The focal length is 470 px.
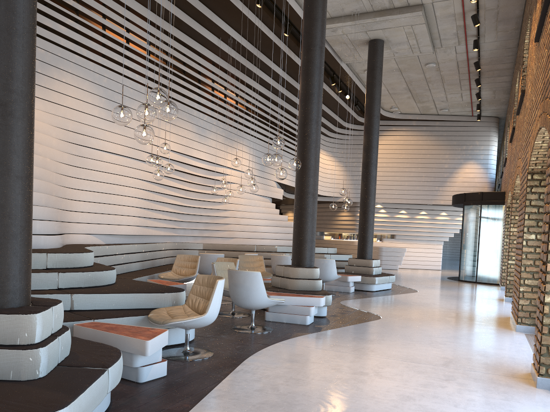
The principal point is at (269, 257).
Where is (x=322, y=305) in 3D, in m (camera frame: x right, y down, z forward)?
(0.73, 0.67, 6.55)

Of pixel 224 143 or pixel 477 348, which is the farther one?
pixel 224 143

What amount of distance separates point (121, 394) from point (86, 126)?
5.69 metres

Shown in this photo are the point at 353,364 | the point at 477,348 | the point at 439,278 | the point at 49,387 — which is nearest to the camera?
the point at 49,387

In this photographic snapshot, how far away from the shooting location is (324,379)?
400 centimetres

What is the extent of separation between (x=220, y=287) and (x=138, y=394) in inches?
54.0

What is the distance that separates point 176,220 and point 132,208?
227cm

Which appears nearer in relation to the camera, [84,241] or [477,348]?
[477,348]

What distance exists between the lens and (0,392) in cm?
238

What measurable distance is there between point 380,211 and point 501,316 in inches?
476

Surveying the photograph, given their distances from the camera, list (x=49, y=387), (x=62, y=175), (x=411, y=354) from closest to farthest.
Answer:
(x=49, y=387), (x=411, y=354), (x=62, y=175)

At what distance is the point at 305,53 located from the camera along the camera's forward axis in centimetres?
746

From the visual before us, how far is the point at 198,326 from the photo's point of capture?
178 inches

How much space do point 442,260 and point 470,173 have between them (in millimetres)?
13229

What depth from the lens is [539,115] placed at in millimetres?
5386

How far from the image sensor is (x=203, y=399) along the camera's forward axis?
11.1 ft

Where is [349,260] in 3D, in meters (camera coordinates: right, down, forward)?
(1.98, 0.09, 11.67)

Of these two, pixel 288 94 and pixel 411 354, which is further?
pixel 288 94

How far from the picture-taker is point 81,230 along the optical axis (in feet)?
25.7

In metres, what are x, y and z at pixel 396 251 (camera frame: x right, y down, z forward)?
(5.18, -0.24, 19.28)

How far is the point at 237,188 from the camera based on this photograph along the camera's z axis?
8656 mm

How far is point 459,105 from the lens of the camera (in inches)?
672

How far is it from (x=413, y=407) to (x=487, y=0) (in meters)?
9.45
